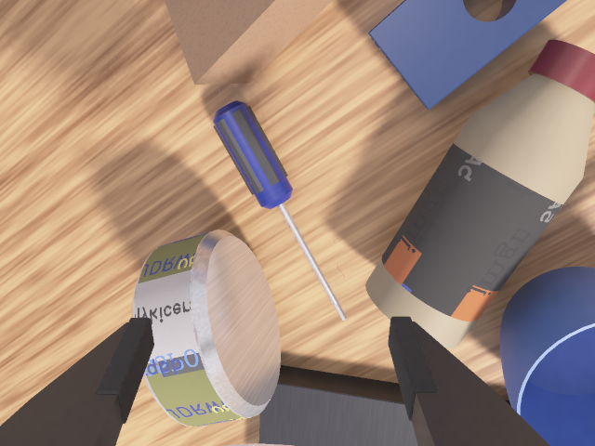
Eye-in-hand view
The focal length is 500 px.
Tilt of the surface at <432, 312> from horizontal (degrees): 2 degrees
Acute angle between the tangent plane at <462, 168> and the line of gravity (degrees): 39 degrees
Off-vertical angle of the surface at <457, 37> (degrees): 90 degrees
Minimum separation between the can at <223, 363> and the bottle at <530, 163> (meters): 0.053 m
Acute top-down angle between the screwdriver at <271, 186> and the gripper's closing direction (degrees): 60 degrees
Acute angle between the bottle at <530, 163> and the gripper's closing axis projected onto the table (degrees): 63 degrees
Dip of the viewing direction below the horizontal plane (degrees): 71 degrees
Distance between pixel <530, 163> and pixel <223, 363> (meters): 0.137 m
